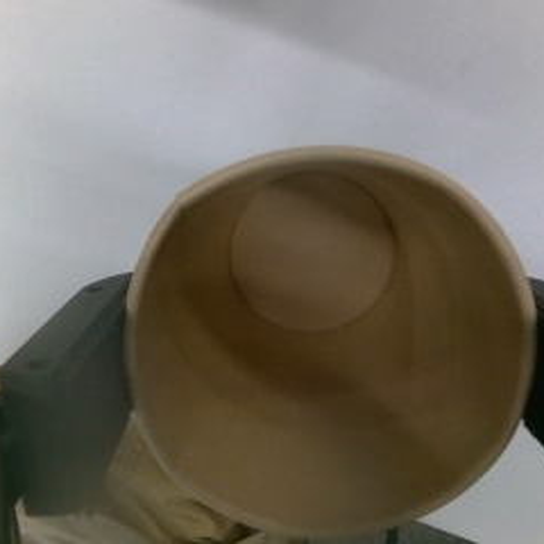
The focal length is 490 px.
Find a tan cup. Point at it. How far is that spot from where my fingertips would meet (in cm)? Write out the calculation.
Where the fingertips would meet: at (312, 300), depth ≈ 11.2 cm
Tan cup: at (332, 307), depth ≈ 17.3 cm
Forward = object depth - fingertip depth = 17.3 - 11.2 = 6.1 cm
Right of the fingertips ≈ 1.2 cm
Down from the fingertips ≈ 0.6 cm
Straight-line distance = sqrt(forward^2 + right^2 + down^2) = sqrt(6.1^2 + 1.2^2 + 0.6^2) = 6.2 cm
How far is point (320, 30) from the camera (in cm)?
20.7
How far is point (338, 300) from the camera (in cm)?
17.2
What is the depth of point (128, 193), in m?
0.229
